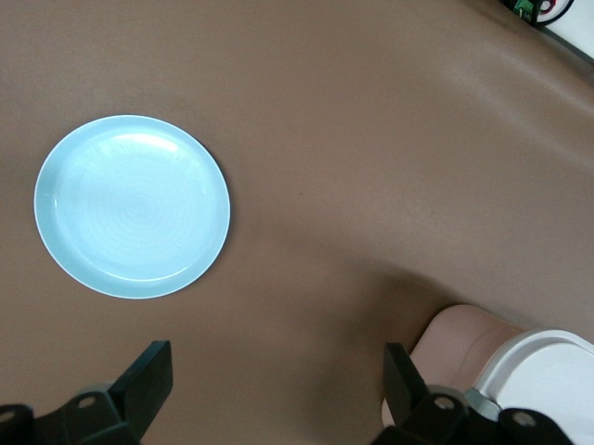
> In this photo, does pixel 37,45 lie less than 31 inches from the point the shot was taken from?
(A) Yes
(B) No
(A)
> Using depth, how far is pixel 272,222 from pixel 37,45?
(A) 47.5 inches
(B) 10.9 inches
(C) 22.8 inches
(B)
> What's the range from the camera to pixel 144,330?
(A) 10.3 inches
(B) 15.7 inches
(B)
